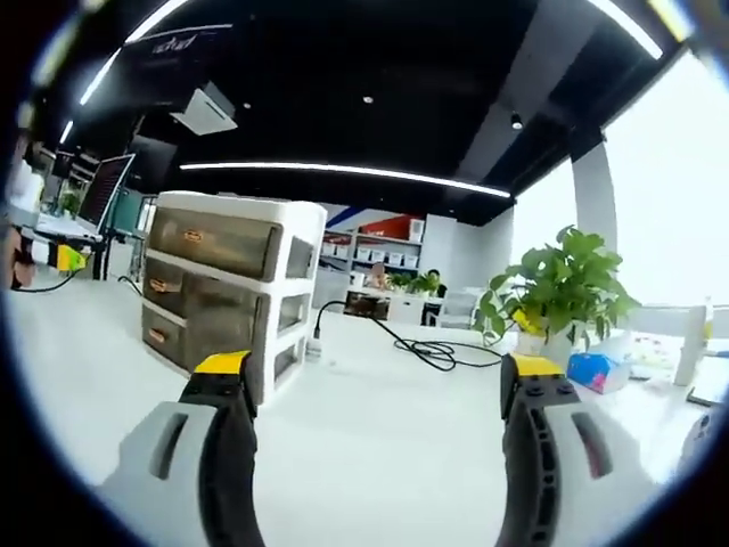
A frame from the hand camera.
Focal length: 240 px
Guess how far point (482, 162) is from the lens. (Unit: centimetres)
The depth is 313.4 centimetres.
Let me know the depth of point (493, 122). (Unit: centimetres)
Depth: 219.9 centimetres.
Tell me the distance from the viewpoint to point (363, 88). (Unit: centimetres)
Approximately 219.5 centimetres.
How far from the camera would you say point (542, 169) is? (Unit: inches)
The camera is 104.0 inches from point (542, 169).
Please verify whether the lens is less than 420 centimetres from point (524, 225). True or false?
True
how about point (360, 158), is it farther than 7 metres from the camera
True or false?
False
